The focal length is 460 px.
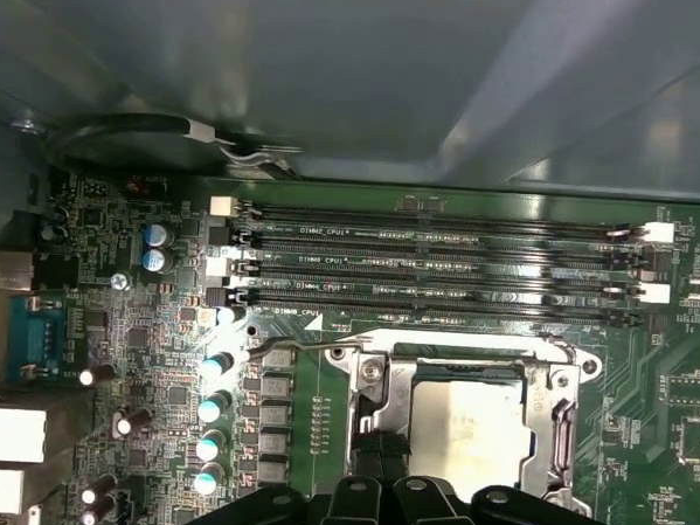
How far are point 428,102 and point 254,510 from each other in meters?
0.100

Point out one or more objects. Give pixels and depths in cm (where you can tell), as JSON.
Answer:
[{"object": "thin wire socket lever", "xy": [292, 344]}, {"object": "cpu", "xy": [468, 427], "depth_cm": 16.4}]

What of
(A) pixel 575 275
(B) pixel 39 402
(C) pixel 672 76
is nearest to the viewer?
(C) pixel 672 76

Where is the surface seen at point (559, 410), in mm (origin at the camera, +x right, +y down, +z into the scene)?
(76, 54, 166)

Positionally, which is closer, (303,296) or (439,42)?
(439,42)

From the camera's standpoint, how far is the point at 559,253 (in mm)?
170

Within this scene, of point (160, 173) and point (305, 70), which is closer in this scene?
point (305, 70)

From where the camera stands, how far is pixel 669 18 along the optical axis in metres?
0.061

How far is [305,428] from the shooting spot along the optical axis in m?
0.172

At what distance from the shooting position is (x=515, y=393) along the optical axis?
6.47 inches

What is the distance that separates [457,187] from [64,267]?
0.480ft

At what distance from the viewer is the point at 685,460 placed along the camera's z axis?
17.2 centimetres

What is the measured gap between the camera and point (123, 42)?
85 mm

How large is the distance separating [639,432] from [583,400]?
0.025 metres

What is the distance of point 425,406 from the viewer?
16.4 cm

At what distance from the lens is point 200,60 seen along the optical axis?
0.091 metres

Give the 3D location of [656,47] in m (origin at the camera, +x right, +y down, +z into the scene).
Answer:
(0.045, -0.032, 0.068)

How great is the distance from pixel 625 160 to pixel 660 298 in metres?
0.055
